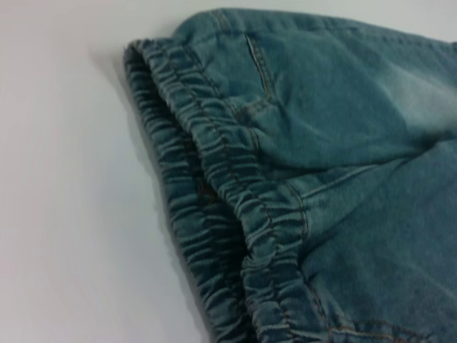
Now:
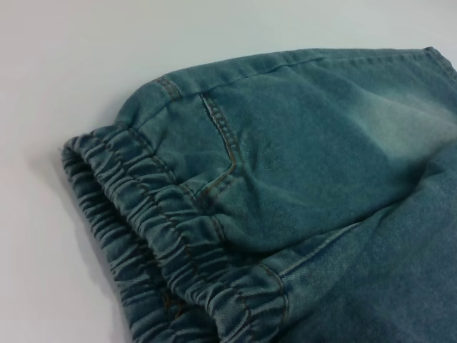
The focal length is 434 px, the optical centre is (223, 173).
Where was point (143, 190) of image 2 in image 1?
[191, 96]
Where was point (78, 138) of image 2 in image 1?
[141, 41]
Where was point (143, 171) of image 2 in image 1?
[192, 81]
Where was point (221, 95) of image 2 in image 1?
[263, 38]
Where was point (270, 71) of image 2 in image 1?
[310, 29]
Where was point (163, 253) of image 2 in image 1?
[205, 145]
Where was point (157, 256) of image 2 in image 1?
[199, 148]
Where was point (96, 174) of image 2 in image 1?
[153, 74]
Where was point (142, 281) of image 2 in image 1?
[182, 167]
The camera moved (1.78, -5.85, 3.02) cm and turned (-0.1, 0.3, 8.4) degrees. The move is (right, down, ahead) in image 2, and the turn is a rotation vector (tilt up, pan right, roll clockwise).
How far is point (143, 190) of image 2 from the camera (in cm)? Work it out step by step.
Same point in image 1: (191, 96)
Lens distortion: small
Corrected for the turn = (191, 96) rotated by (0.1, -0.3, -8.4) degrees = (178, 101)
Parallax in y = 101 - 190 = -89 px
Pixels from centre = 101 - 173 = -72 px
Depth = (focal length × move down - pixels from centre × move ahead) / parallax = (434 × (-5.85) - (-72) × 3.02) / (-89) = (-2538.9 - (-217.44)) / (-89) = -2321.46 / (-89) = 26.1 cm
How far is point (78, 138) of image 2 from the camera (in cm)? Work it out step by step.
Same point in image 1: (141, 41)
Lens distortion: small
Corrected for the turn = (141, 41) rotated by (0.1, -0.3, -8.4) degrees = (120, 54)
Parallax in y = 54 - 138 = -84 px
Pixels from centre = 54 - 173 = -119 px
Depth = (focal length × move down - pixels from centre × move ahead) / parallax = (434 × (-5.85) - (-119) × 3.02) / (-84) = (-2538.9 - (-359.38)) / (-84) = -2179.52 / (-84) = 25.9 cm
